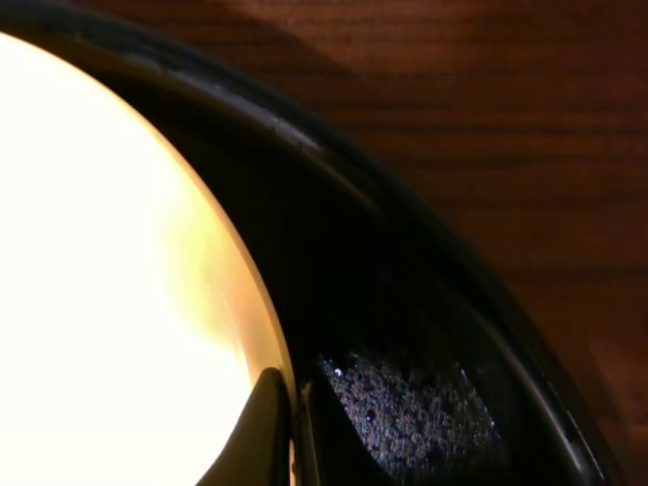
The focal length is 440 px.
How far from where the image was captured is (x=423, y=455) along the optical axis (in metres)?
0.114

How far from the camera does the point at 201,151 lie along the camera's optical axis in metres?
0.105

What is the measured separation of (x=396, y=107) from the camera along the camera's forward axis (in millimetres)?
106

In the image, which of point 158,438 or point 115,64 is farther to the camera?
point 158,438

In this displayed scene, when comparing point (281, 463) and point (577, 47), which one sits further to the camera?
point (577, 47)

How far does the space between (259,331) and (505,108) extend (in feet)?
0.251

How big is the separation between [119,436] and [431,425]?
0.081 m

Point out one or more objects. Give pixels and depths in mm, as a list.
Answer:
- tray floor (420, 392): 112 mm

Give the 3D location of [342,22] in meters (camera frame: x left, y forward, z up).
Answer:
(-0.004, 0.104, 0.052)

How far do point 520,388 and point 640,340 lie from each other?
32 millimetres

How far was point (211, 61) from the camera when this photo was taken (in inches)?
3.51

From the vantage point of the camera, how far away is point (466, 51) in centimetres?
10.4

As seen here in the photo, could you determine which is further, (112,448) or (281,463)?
(112,448)

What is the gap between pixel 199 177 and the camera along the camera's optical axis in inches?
3.87

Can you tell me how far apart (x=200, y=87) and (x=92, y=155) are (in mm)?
34

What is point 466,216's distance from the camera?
0.108 m

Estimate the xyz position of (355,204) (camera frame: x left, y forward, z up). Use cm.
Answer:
(-0.6, 9.2, 0.8)

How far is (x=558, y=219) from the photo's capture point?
107 millimetres
